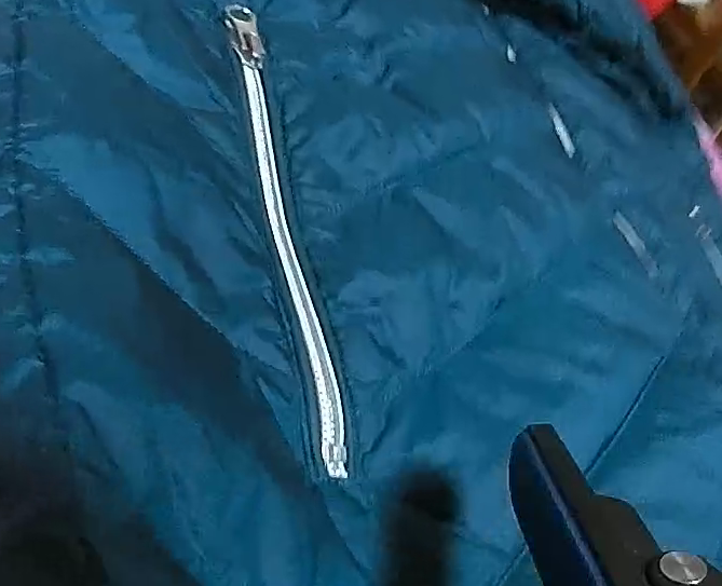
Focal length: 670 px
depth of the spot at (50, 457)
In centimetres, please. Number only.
9
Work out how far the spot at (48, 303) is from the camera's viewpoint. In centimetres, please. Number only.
10
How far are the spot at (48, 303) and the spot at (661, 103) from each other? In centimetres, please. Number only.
50
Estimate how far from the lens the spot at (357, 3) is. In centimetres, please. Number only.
25
